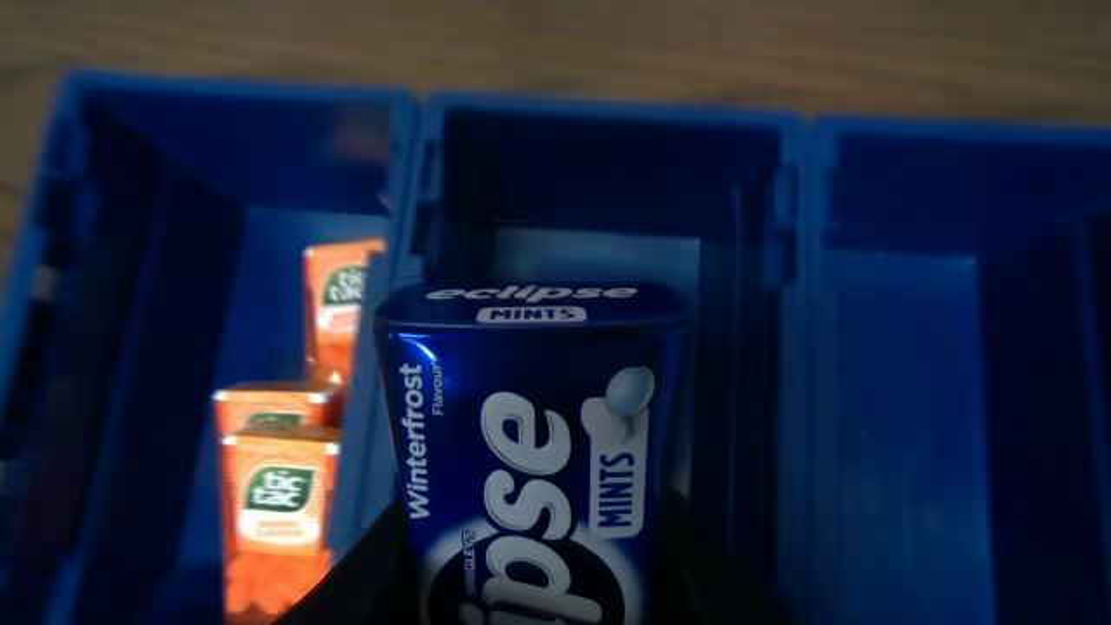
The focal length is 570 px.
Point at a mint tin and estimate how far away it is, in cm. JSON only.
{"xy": [528, 453], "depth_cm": 6.2}
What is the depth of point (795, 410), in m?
0.128
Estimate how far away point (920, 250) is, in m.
0.211
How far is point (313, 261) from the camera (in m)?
0.204
